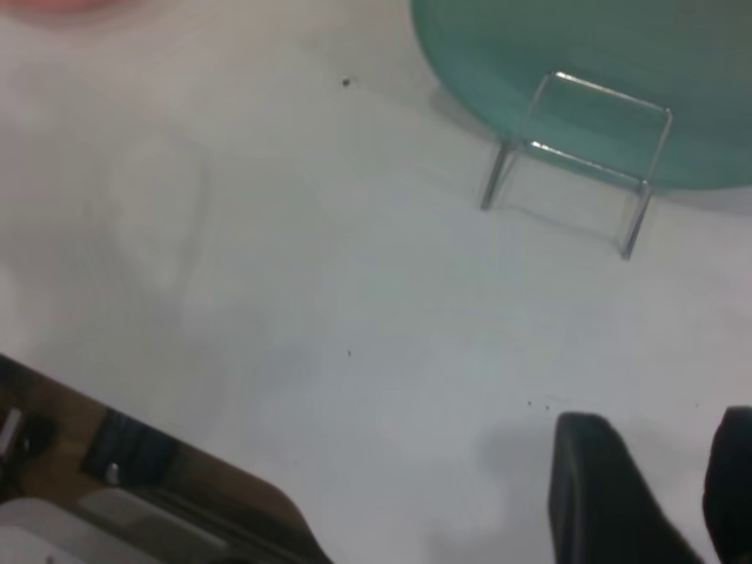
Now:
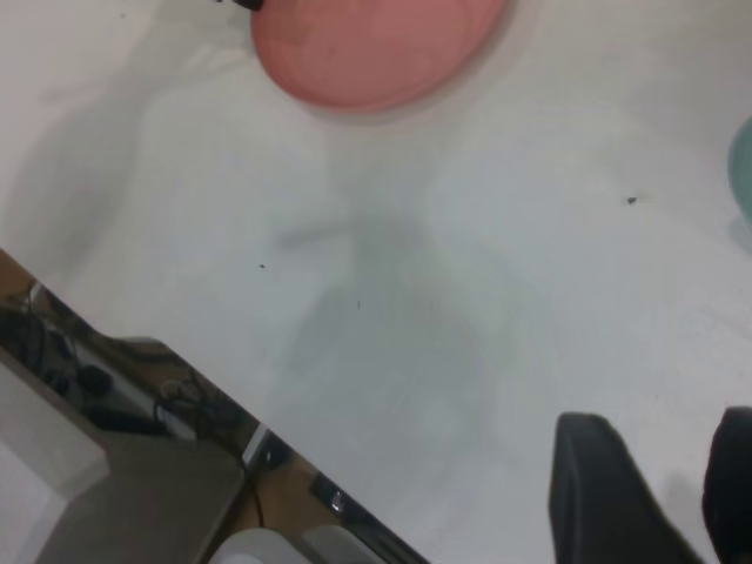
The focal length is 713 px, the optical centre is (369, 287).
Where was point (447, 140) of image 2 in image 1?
[165, 36]
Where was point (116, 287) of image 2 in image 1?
out of view
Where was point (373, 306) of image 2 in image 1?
[108, 210]
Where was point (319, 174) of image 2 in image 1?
[29, 81]
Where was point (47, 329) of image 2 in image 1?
out of view
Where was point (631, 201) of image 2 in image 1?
[345, 83]
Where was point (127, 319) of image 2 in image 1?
out of view
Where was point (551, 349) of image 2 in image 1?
[291, 227]
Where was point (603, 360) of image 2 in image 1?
[337, 229]
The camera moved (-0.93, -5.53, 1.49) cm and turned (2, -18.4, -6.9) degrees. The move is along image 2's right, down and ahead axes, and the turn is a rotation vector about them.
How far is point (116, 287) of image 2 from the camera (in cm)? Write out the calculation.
In image 1: out of view, so can't triangulate
Depth ~ 56.7 cm
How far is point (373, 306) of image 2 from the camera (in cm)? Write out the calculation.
In image 1: (108, 210)
Lens distortion: small
With the camera's turn undone = (108, 210) rotated by (-2, 18.4, 6.9) degrees = (357, 223)
Shift in y = 223 - 306 = -83 px
Pixels from centre = 223 - 287 = -64 px
Depth = (focal length * move down - pixels from centre * move ahead) / shift = (713 * (-5.53) - (-64) * 1.49) / (-83) = (-3942.89 - (-95.36)) / (-83) = -3847.53 / (-83) = 46.4 cm
